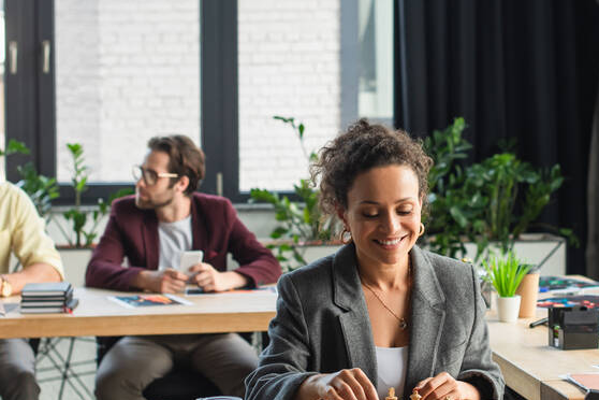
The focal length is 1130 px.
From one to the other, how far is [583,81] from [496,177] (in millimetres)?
850

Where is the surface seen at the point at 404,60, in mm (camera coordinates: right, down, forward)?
(511, -680, 5502)

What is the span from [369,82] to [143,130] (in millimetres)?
1173

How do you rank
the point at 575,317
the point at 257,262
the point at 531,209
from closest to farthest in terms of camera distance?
the point at 575,317 < the point at 257,262 < the point at 531,209

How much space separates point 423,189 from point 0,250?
92.1 inches

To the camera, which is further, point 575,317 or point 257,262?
point 257,262

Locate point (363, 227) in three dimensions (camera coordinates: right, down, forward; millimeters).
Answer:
(119, 51, 2099)

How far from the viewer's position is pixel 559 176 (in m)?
5.53

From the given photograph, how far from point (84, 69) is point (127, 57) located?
0.71ft

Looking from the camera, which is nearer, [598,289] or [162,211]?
[598,289]

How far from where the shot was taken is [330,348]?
6.81 feet

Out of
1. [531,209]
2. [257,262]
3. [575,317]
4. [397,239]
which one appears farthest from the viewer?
[531,209]

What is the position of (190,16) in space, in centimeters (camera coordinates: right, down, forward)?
(-54, -92, 574)

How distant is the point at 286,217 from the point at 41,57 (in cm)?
149

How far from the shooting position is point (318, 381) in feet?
6.02

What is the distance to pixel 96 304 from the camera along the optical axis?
11.8 ft

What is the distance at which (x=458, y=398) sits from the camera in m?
1.97

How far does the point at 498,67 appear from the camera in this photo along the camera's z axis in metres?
5.50

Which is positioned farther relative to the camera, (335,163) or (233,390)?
(233,390)

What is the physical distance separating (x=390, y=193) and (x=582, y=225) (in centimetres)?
371

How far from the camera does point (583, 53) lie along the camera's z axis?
565 cm

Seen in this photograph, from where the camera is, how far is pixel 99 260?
13.3 feet

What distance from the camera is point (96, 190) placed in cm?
569
